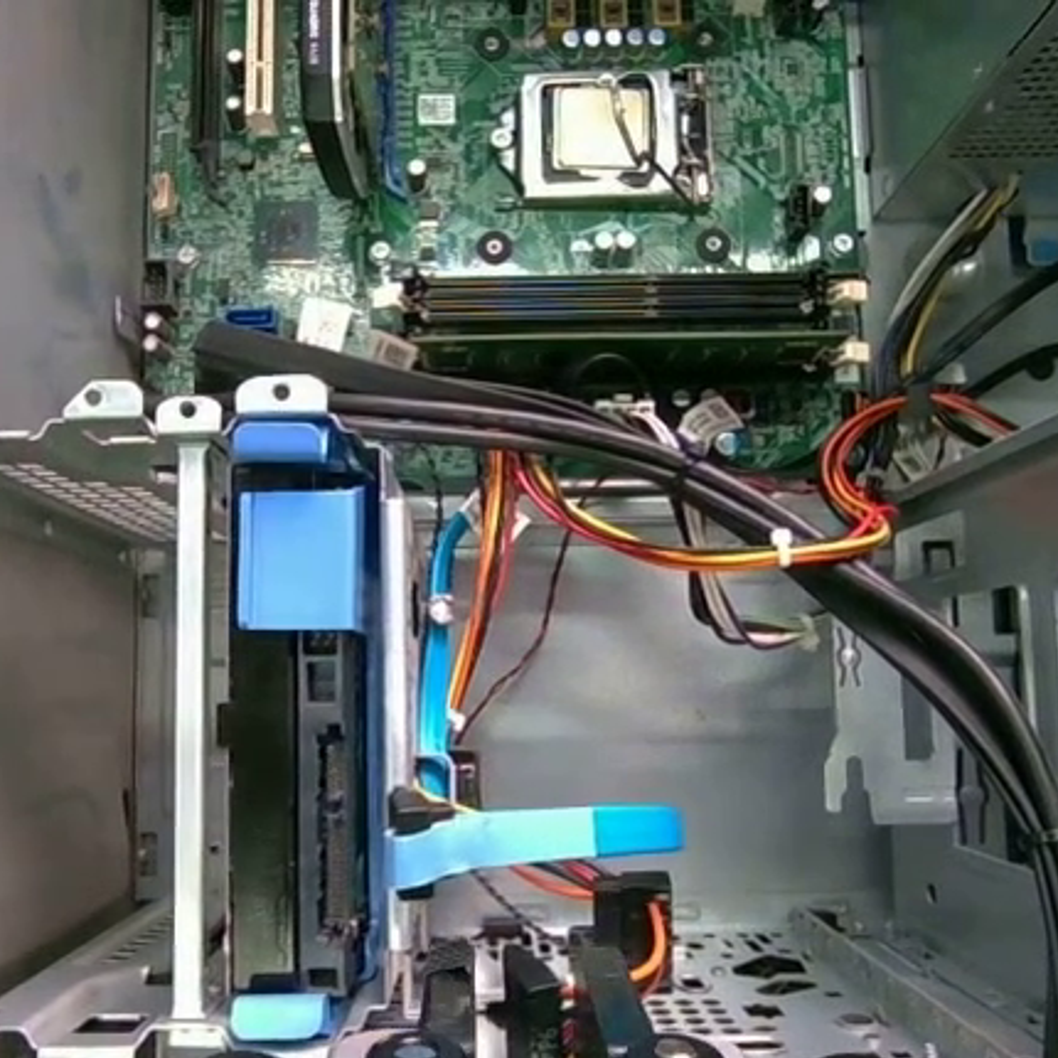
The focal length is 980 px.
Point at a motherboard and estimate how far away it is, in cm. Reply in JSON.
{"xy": [586, 198], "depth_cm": 32.9}
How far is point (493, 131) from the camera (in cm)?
33.7
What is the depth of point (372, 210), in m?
0.334
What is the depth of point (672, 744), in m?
0.333
